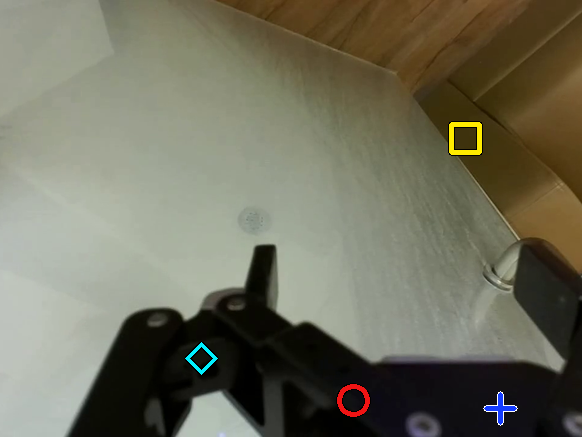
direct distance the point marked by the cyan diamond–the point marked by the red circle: 2.0 inches.
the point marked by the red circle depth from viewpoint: 3.0 inches.
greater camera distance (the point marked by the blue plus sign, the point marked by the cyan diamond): The point marked by the cyan diamond.
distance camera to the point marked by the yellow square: 34.9 inches.
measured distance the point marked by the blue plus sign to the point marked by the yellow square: 34.9 inches.
